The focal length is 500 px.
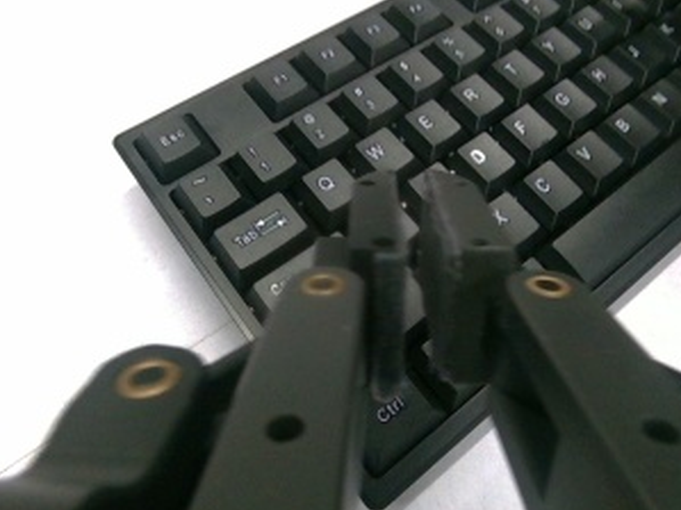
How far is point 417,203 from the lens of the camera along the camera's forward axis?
0.136m

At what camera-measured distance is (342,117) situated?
15.6 cm

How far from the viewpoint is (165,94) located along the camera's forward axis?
18.0 cm

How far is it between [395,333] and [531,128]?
3.89 inches

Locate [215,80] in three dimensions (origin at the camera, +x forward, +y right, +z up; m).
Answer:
(0.184, -0.045, 0.063)

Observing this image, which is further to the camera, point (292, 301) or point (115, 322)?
point (115, 322)

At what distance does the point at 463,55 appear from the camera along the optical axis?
0.161 meters

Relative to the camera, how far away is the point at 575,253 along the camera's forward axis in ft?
0.434

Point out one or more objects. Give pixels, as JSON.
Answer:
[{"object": "ctrl key", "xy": [392, 408]}]

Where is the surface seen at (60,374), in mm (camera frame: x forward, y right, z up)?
(138, -75, -32)

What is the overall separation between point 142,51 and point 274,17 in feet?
0.170

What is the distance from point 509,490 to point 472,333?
2.75 inches

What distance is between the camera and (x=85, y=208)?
0.161 meters

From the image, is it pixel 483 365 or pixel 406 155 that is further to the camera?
pixel 406 155

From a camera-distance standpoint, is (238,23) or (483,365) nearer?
(483,365)

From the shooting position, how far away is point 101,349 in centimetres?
14.1

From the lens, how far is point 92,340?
14.2 cm

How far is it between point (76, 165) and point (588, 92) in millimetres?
171
